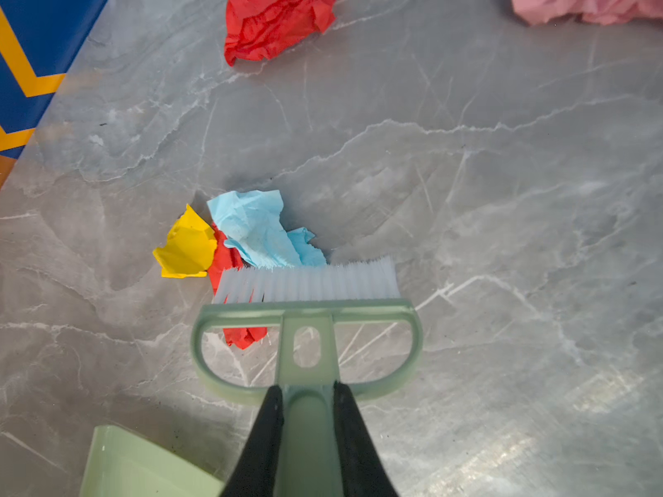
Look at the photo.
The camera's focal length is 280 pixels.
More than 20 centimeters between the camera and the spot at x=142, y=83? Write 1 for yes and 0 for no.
1
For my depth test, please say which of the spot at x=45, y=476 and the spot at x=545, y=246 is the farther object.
the spot at x=45, y=476
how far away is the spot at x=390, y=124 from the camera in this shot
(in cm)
18.1 centimeters
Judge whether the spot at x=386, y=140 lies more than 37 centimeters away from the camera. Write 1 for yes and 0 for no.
0
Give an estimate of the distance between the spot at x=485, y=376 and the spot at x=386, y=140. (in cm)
14.1 centimeters
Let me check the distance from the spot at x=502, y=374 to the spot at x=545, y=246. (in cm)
6.8 centimeters
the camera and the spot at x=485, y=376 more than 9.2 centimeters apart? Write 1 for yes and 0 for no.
1
